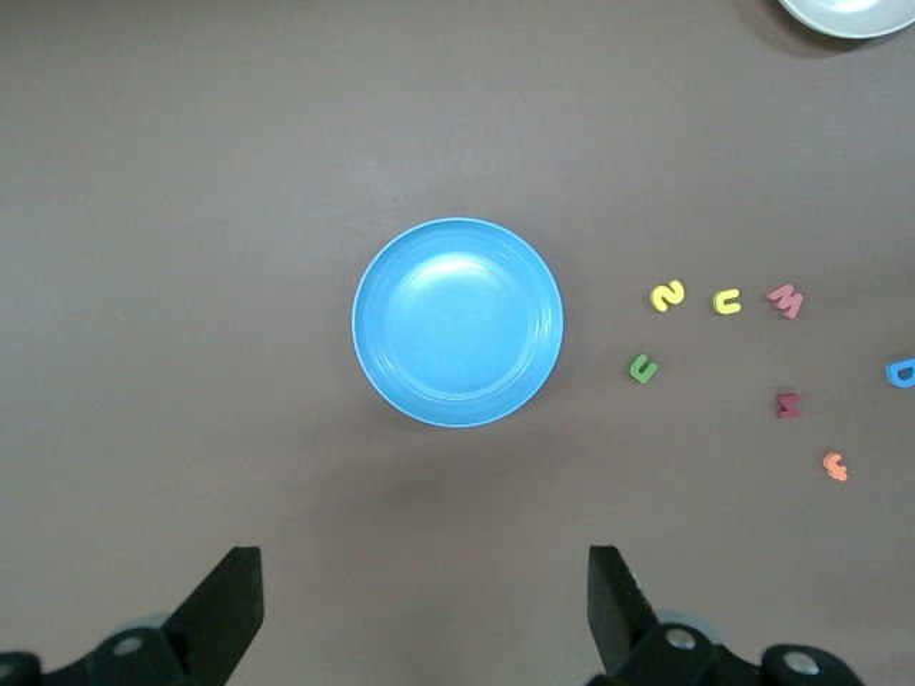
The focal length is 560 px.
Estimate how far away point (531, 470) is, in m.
0.57
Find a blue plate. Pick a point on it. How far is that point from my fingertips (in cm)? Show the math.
Where the fingertips would meet: at (427, 558), depth ≈ 16.4 cm
Blue plate: at (459, 306), depth ≈ 53.6 cm
Ahead = object depth - fingertip depth = 53.6 - 16.4 = 37.2 cm
Right of the fingertips ≈ 0.8 cm
Down from the fingertips ≈ -10.3 cm
Total distance = √(ahead² + right² + down²) = √(37.2² + 0.8² + (-10.3)²) = 38.6 cm
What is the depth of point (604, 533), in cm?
58.3
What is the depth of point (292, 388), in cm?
54.6
